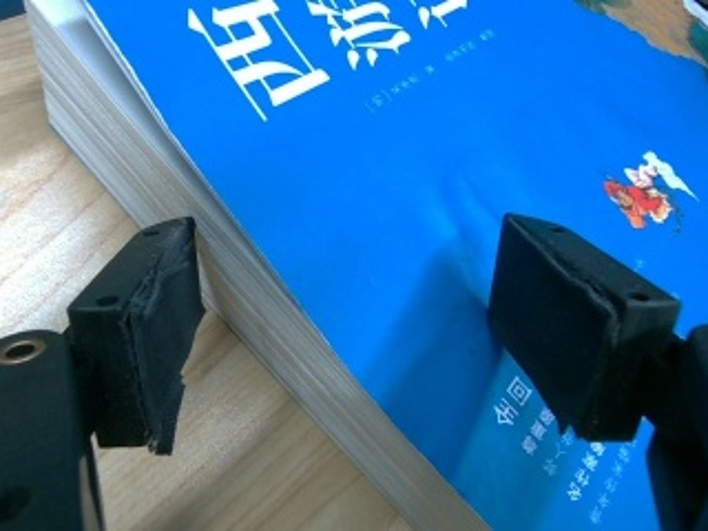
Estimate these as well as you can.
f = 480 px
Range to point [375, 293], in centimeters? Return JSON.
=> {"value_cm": 9.7}
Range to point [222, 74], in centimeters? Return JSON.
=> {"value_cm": 9.9}
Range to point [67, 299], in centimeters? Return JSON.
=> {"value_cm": 10.9}
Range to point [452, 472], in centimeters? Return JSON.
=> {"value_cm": 9.0}
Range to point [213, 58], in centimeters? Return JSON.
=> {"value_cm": 9.9}
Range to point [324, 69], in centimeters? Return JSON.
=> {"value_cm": 11.2}
